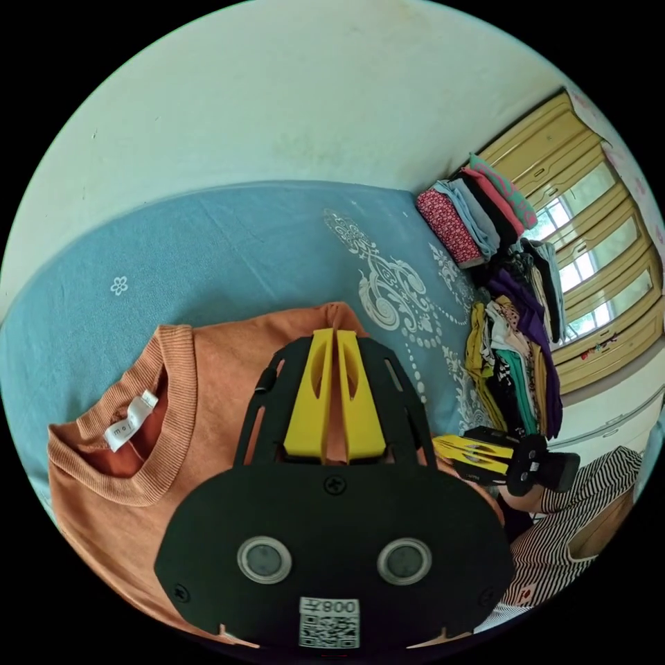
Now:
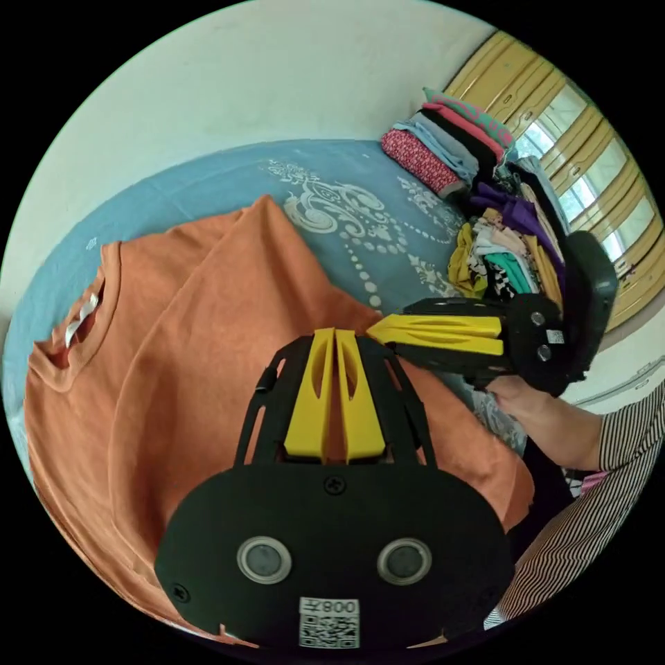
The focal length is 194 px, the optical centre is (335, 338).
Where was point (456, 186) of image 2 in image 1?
[477, 262]
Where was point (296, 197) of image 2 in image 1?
[367, 280]
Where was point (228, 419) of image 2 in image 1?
hidden
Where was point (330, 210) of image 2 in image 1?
[392, 298]
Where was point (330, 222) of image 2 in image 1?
[394, 315]
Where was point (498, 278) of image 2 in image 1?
[502, 369]
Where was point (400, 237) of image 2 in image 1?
[437, 327]
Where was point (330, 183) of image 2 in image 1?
[387, 259]
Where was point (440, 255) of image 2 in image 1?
[460, 340]
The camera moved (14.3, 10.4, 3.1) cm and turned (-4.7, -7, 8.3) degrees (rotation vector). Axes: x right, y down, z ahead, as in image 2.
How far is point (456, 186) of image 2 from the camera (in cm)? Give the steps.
Match in image 1: (477, 262)
Lens distortion: too large to triangulate
Depth ≈ 47.3 cm
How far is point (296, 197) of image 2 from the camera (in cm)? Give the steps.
Match in image 1: (367, 280)
Lens distortion: too large to triangulate
Depth ≈ 28.1 cm
